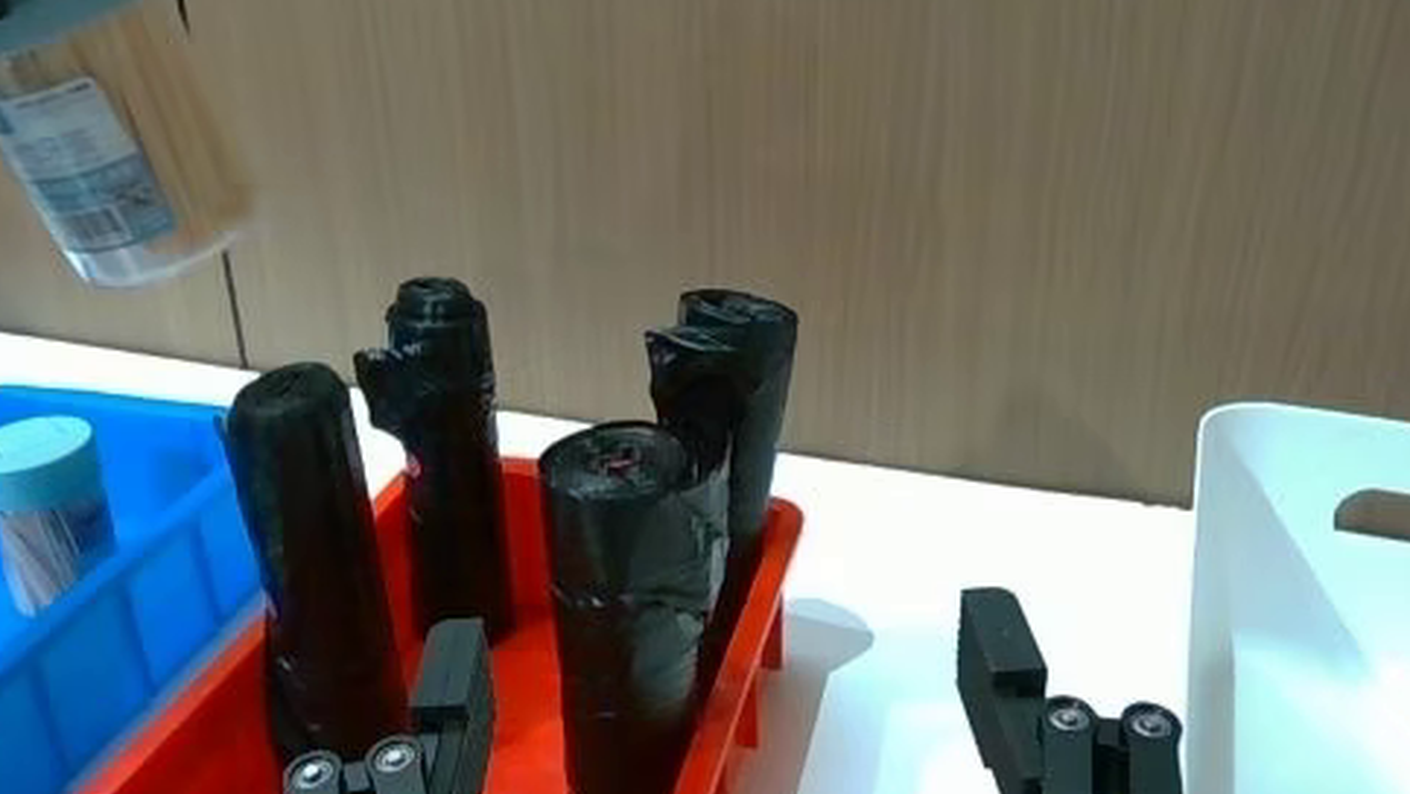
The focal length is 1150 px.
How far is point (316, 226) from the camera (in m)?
0.71
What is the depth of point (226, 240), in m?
0.28
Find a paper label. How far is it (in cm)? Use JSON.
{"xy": [91, 182], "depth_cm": 25.3}
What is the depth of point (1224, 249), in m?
0.55
